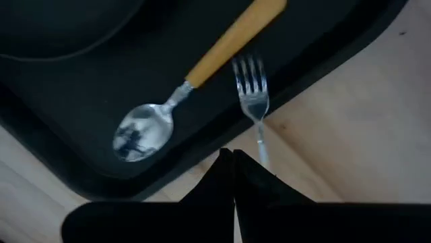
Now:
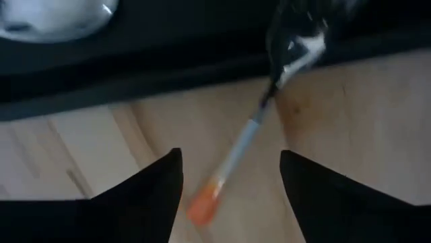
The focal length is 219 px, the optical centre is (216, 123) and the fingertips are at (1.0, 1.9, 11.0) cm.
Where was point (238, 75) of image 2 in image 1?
[245, 130]
